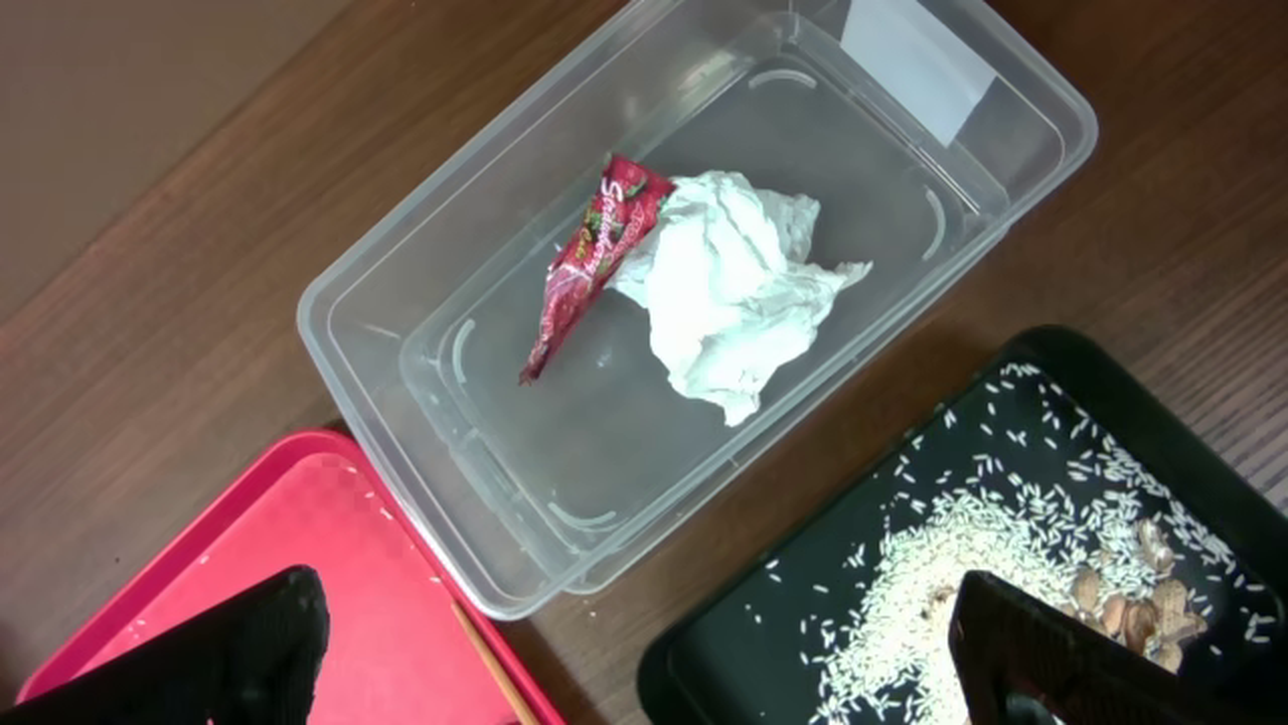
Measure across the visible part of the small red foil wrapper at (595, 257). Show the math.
Actual size ≈ 13.5 cm
Opposite edges: (526, 383), (645, 168)
Size in pixels = sqrt((645 - 526)^2 + (383 - 168)^2) = 246 px
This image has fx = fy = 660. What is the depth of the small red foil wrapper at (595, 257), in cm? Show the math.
Depth = focal length * actual size / size in pixels = 660 * 13.5 / 246 = 36.2 cm
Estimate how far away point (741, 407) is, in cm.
34.7
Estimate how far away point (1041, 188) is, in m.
0.256
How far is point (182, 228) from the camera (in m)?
0.458
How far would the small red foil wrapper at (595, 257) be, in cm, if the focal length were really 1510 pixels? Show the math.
Depth = focal length * actual size / size in pixels = 1510 * 13.5 / 246 = 82.9 cm
